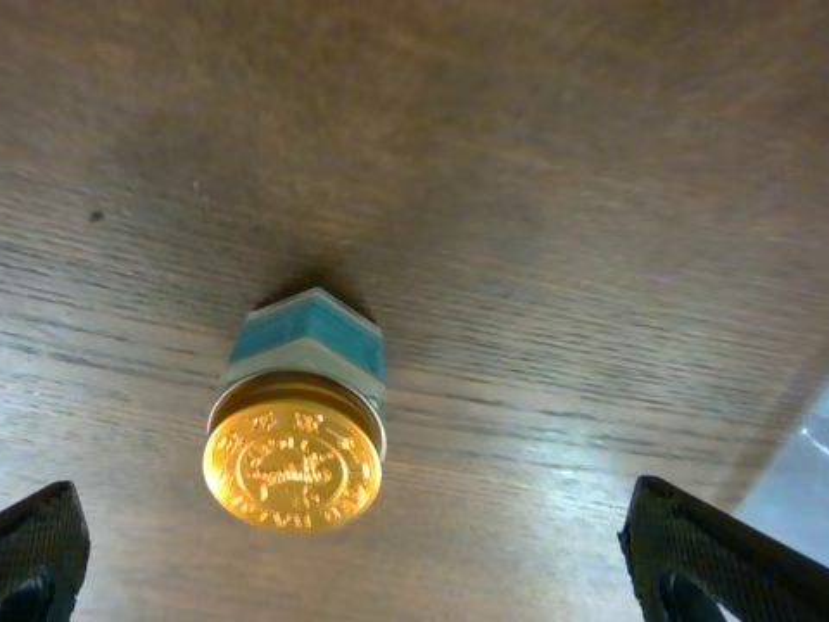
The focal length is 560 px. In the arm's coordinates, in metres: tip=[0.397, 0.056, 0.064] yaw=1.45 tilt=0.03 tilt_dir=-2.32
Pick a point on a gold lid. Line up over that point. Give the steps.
Gold lid: at (292, 467)
Spot straight below the gripper: (362, 420)
Error right in the picture ≈ -0.015 m
Error up in the picture ≈ -0.009 m
Picture right, in the arm's axes = (cos(yaw), sin(yaw)) = (cos(1.45), sin(1.45)) = (0.121, 0.993)
Picture up, in the arm's axes = (-sin(yaw), cos(yaw)) = (-0.993, 0.121)
Move = error right · picture right + error up · picture up = -0.015 · (0.121, 0.993) + (-0.009) · (-0.993, 0.121) = (0.007, -0.016) m
Goal = tip + move = (0.397, 0.056) + (0.007, -0.016) = (0.404, 0.040) m
Length of the move = √(0.007² + (-0.016)²) = 0.017 m
Lined up before the move (within 0.02 m)? 0.017 < 0.02, so yes
